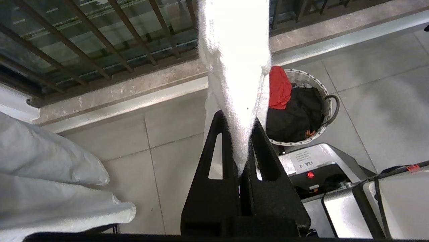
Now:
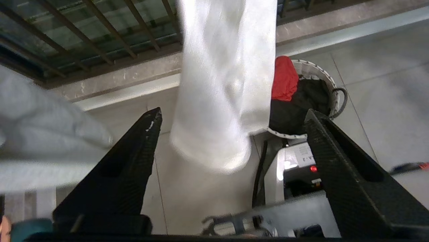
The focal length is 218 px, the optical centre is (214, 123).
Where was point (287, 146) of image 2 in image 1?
[283, 153]
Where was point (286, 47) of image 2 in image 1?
[279, 57]
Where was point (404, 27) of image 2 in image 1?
[390, 35]
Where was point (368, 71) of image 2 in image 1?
[359, 77]
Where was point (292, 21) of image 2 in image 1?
[283, 32]
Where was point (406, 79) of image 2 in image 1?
[396, 84]
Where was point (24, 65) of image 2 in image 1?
[23, 82]
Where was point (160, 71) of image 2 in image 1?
[156, 83]
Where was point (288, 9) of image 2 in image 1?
[278, 21]
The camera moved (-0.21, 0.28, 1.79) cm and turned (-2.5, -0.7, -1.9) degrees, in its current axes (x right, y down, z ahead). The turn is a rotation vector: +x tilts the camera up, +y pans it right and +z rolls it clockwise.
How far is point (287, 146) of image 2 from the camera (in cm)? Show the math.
In image 1: (283, 153)
Lens distortion: small
Without the rotation = (283, 153) rotated by (2.5, 0.7, 1.9) degrees = (285, 146)
Parallax in x = 285 - 287 = -2 px, too small to triangulate
Estimated depth: about 98.0 cm
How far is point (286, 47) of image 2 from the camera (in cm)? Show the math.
In image 1: (279, 57)
Lens distortion: small
Without the rotation = (279, 57) rotated by (2.5, 0.7, 1.9) degrees = (285, 48)
Parallax in x = 285 - 286 = -1 px, too small to triangulate
Estimated depth: about 113.3 cm
